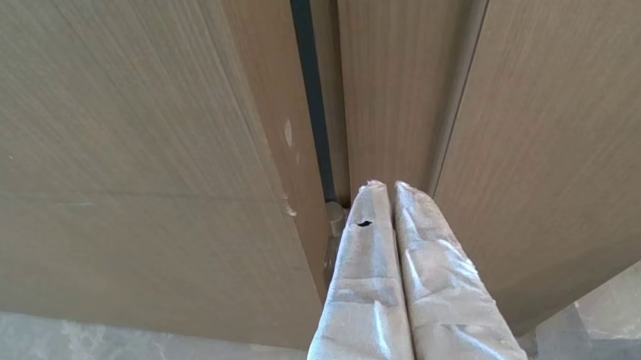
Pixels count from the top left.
1. How far from the spot at (x=298, y=200) is the spot at (x=433, y=146) in millimetres? Number only.
86
2. Find any wooden doors. Give the pixel, then the depth in millimetres. Not visible? Then just say NOT_FOUND.
(x=88, y=134), 223 millimetres
3. Is the spot at (x=140, y=228) at a shallower depth than the spot at (x=113, y=321)? Yes or no?
Yes.
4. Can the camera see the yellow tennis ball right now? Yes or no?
No.
